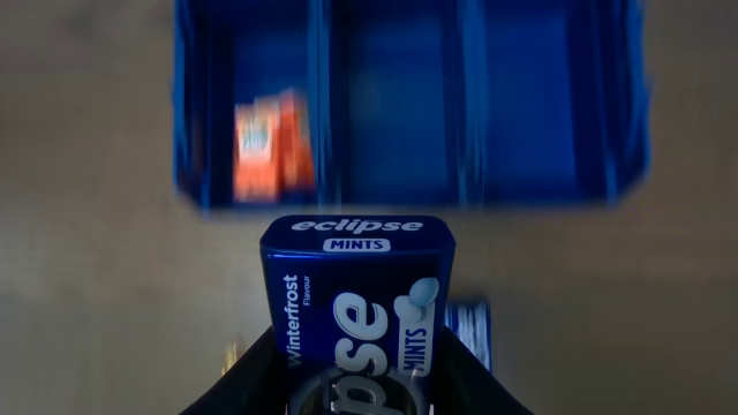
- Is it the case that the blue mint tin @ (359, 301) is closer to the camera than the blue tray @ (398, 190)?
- Yes.
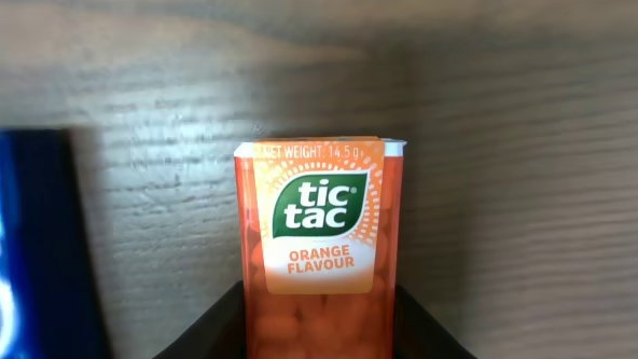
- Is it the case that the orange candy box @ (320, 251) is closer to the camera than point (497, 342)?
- Yes.
